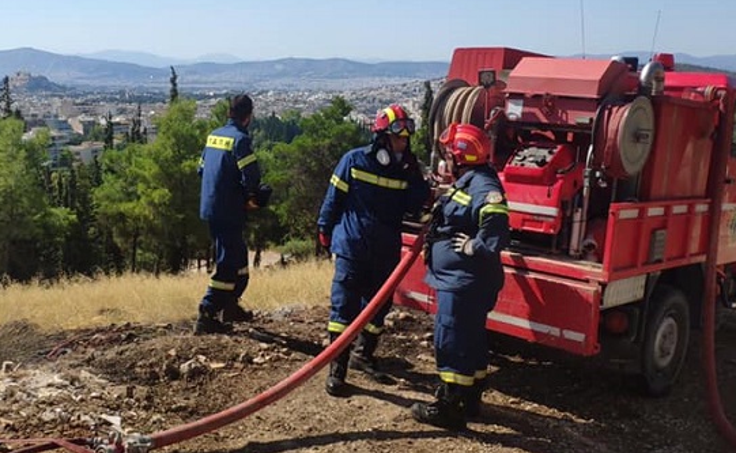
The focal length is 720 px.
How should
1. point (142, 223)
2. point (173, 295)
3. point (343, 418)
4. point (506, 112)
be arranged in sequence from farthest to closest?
point (142, 223) → point (173, 295) → point (506, 112) → point (343, 418)

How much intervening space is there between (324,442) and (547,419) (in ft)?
5.87

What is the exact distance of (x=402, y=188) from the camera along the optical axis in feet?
17.4

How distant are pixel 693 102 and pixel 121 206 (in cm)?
2846

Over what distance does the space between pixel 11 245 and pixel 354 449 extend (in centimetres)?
3160

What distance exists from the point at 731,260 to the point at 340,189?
154 inches

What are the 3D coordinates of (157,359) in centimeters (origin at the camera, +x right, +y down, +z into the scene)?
(-164, 104, 564)

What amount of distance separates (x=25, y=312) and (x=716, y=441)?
7725 mm

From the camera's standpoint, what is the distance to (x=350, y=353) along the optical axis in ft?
18.5

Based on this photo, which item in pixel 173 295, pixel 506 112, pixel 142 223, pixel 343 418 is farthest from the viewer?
pixel 142 223

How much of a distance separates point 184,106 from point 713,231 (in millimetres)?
27038

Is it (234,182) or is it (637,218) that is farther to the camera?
(234,182)

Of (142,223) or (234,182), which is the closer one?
(234,182)

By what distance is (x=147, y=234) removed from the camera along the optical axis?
100 ft

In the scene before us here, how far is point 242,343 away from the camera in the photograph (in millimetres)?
6193

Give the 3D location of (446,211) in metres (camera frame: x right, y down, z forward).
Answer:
(0.52, -0.10, 4.77)

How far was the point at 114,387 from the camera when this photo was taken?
4.96 m

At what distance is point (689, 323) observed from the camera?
20.3 ft

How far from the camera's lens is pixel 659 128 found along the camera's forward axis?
547 centimetres

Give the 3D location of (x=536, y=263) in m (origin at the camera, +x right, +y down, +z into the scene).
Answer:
(1.22, 0.27, 5.25)

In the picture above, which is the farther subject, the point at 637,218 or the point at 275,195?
the point at 275,195

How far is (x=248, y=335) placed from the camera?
658cm

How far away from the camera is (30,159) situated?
34.0 metres
